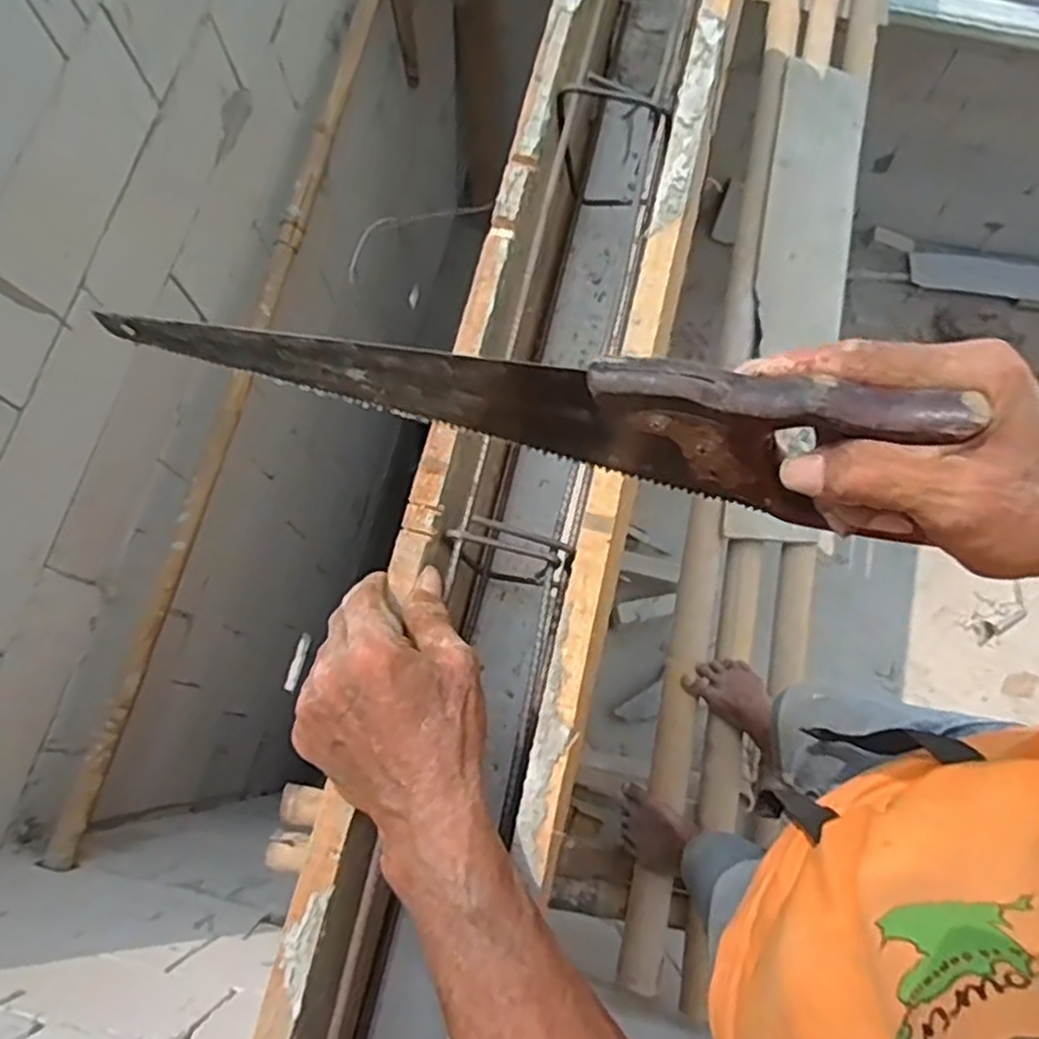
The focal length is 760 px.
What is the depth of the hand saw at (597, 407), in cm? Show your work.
Opposite edges: (104, 329), (990, 424)
Actual size ≈ 41.2 cm
Size in pixels = √((990 - 104)² + (424 - 329)²) = 891 px
Distance from the camera = focal length · actual size / size in pixels = 760 · 41.2 / 891 = 35.1 cm
